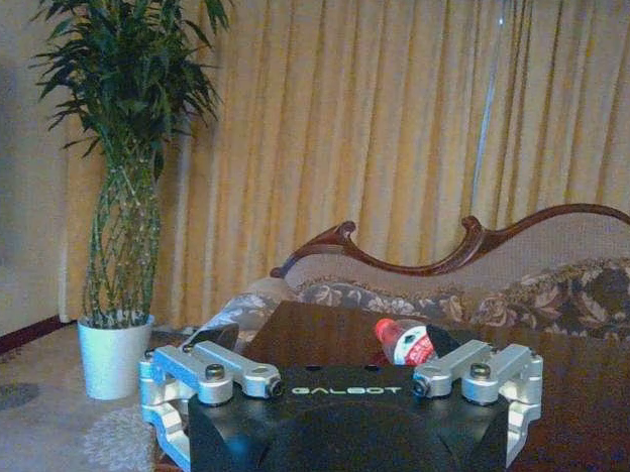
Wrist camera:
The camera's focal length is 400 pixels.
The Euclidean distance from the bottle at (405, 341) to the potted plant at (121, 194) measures 164cm.
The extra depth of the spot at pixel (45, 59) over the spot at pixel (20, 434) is 68cm.
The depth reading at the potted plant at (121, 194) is 174cm.
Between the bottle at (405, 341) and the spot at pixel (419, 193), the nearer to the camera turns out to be the bottle at (405, 341).
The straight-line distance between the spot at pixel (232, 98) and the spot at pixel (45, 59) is 102cm.
